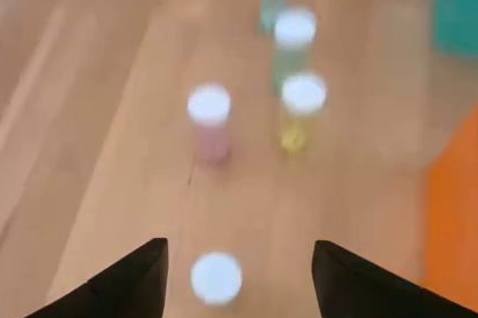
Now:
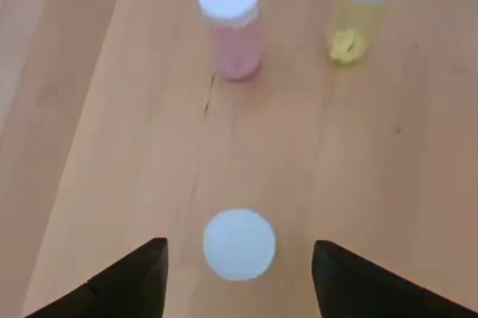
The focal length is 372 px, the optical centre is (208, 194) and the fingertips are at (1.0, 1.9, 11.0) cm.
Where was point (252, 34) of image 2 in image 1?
[224, 129]
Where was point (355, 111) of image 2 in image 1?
[299, 186]
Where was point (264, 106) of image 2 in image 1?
[233, 182]
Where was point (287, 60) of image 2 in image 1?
[250, 148]
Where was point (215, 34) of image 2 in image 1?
[198, 128]
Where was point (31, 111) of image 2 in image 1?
[48, 177]
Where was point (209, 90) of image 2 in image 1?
[191, 169]
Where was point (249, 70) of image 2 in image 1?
[223, 154]
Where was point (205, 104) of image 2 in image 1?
[187, 180]
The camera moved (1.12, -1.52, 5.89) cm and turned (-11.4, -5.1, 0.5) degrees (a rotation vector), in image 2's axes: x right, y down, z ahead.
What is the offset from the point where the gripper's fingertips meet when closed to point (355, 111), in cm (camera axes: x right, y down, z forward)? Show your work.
Same point in image 1: (299, 186)
Lens distortion: small
With the camera's turn undone = (299, 186) rotated by (11.4, 5.1, -0.5) degrees = (337, 108)
Shift in x = 337 - 355 = -18 px
Pixels from centre = 337 - 208 = 129 px
Depth = (focal length * move right - pixels from centre * move ahead) / shift = (372 * 1.12 - 129 * 5.89) / (-18) = (416.64 - 759.81) / (-18) = -343.17 / (-18) = 19.1 cm
Right of the camera = (x - centre x) * depth / focal length = (355 - 208) * 19.1 / 372 = 7.5 cm
Down from the camera = (y - centre y) * depth / focal length = (111 - 194) * 19.1 / 372 = -4.3 cm
Offset = (right, down, depth) - fingertips = (7.5, -4.3, 19.1) - (1.0, 1.9, 11.0) = (6.5, -6.2, 8.1) cm
Between the fingers? no
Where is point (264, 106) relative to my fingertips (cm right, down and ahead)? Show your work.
Same point in image 1: (233, 182)
Lens distortion: small
With the camera's turn undone = (233, 182) rotated by (11.4, 5.1, -0.5) degrees = (267, 105)
Shift in x = 267 - 264 = 3 px, too small to triangulate
Estimated depth ~ 20.8 cm
Right of the camera = (x - centre x) * depth / focal length = (264 - 208) * 20.8 / 372 = 3.1 cm
Down from the camera = (y - centre y) * depth / focal length = (106 - 194) * 20.8 / 372 = -4.9 cm
Offset = (right, down, depth) - fingertips = (3.1, -4.9, 20.8) - (1.0, 1.9, 11.0) = (2.1, -6.8, 9.8) cm
Between the fingers? no
